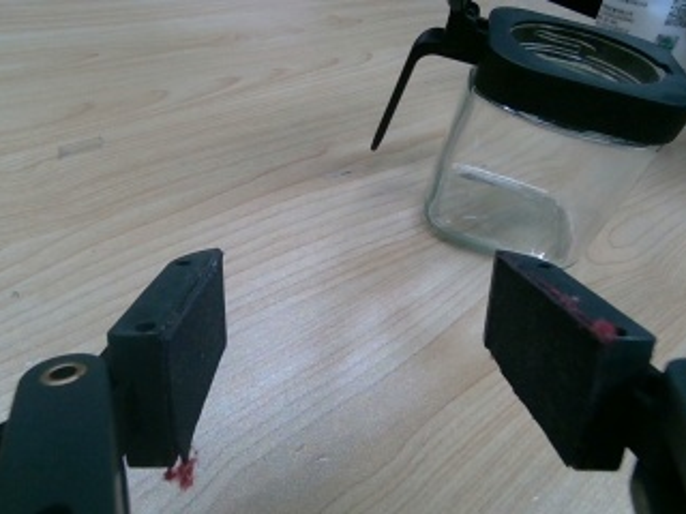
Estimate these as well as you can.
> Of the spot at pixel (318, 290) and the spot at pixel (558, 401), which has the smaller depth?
the spot at pixel (558, 401)
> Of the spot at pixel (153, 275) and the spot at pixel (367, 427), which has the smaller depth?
the spot at pixel (367, 427)
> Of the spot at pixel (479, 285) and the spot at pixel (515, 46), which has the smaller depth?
the spot at pixel (515, 46)
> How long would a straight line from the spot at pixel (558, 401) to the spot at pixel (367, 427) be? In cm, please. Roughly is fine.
~8 cm
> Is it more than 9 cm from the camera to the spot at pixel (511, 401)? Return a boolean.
true
